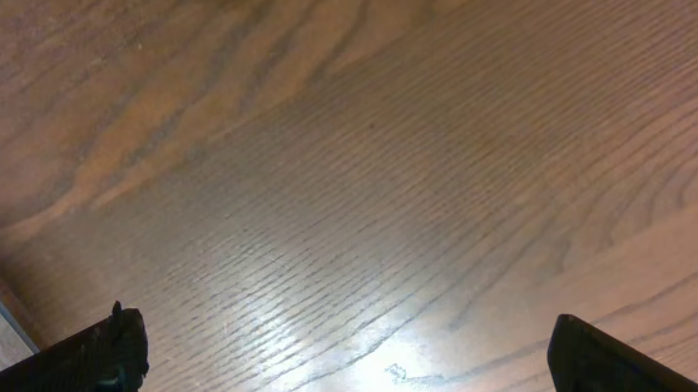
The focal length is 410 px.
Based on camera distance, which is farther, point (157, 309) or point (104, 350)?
point (157, 309)

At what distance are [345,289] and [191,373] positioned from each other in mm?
114

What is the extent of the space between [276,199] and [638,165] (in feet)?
0.73

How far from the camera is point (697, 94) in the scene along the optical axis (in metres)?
0.24

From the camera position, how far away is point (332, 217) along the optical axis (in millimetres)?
242

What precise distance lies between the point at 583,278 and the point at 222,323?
0.23m

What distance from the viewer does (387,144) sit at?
0.23 meters

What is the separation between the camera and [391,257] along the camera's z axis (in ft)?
0.82

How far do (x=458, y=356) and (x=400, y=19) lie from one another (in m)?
0.21

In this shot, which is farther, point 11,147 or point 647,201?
point 647,201

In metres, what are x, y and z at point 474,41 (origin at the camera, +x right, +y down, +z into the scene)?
(0.070, -0.086, 0.225)

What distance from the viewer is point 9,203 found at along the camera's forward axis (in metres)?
0.23

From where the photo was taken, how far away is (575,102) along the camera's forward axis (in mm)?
238

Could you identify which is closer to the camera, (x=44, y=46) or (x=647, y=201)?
(x=44, y=46)

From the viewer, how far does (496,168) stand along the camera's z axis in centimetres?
24.3

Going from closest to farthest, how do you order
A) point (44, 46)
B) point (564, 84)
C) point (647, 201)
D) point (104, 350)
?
point (104, 350) < point (44, 46) < point (564, 84) < point (647, 201)

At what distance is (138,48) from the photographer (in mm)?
212

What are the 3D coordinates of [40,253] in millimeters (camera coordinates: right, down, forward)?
(-179, 33, 233)

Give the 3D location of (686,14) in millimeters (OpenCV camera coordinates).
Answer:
(193, -104, 232)

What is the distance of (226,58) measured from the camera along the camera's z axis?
21.7 centimetres

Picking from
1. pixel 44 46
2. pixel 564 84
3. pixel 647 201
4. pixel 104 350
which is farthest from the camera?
pixel 647 201

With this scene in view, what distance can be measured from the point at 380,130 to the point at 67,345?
18.6 centimetres

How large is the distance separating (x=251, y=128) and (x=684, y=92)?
258 millimetres
